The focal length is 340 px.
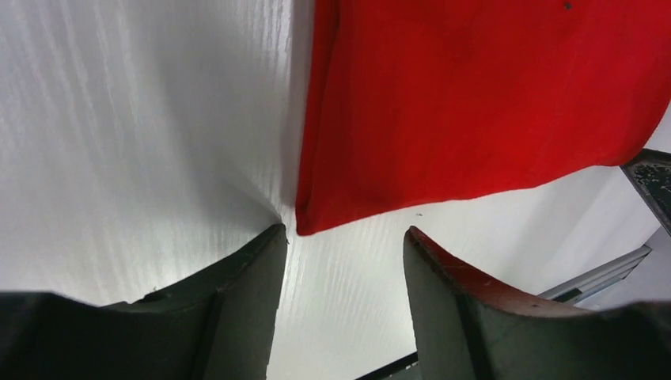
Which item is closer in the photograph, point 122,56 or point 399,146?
point 122,56

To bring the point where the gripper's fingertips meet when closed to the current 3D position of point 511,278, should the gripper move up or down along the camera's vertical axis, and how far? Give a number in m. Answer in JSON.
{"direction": "down", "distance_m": 0.070}

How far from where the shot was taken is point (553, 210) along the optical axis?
0.285 metres

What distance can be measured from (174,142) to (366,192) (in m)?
0.075

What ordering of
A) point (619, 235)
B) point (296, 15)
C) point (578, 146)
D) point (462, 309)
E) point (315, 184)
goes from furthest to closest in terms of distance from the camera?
point (619, 235)
point (578, 146)
point (315, 184)
point (296, 15)
point (462, 309)

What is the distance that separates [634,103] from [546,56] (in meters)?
0.110

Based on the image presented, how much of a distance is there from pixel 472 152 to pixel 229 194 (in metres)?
0.109

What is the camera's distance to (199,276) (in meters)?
0.090

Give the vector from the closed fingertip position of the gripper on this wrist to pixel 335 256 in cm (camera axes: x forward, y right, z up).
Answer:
(3.3, -0.3, -1.6)

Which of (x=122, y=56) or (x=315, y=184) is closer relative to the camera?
(x=122, y=56)

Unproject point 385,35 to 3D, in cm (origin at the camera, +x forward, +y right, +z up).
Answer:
(10.6, 1.4, 4.8)

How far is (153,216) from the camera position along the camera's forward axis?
0.119m

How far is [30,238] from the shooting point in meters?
0.105

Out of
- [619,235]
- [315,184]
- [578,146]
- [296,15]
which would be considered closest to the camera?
[296,15]

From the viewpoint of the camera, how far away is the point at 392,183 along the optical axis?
146 mm

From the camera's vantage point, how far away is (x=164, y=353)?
0.179 ft

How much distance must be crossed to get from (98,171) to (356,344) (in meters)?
0.222

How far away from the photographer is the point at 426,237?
0.127m

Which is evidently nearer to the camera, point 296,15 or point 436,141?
point 296,15

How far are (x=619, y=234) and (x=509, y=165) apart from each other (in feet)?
1.297

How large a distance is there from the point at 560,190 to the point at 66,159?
305mm

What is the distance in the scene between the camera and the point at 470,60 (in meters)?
0.126

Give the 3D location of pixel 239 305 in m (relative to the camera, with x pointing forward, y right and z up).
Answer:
(0.085, -0.025, -0.029)

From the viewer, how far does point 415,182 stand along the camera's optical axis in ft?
0.497

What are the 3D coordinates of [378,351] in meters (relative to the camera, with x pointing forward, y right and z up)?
(0.293, 0.032, -0.139)

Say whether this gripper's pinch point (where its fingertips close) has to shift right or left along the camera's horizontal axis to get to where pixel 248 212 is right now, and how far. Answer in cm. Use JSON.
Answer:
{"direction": "left", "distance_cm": 3.8}

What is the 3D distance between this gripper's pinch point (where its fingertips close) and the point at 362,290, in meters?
0.083
